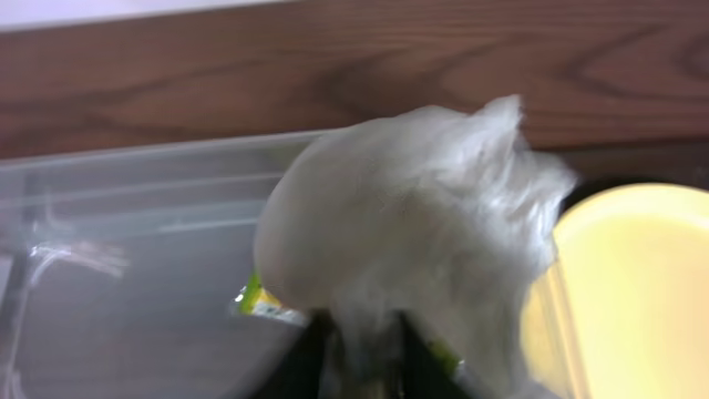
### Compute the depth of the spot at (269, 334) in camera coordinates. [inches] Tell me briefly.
The range from the camera to the spot at (269, 334) is 9.0 in.

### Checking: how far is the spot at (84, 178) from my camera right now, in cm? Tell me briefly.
The spot at (84, 178) is at a depth of 26.6 cm.

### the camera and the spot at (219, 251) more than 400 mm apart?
No

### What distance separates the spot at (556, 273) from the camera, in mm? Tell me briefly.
In camera coordinates, the spot at (556, 273) has a depth of 231 mm.

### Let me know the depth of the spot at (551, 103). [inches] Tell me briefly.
The spot at (551, 103) appears at a camera distance of 10.8 in.

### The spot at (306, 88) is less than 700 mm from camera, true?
Yes

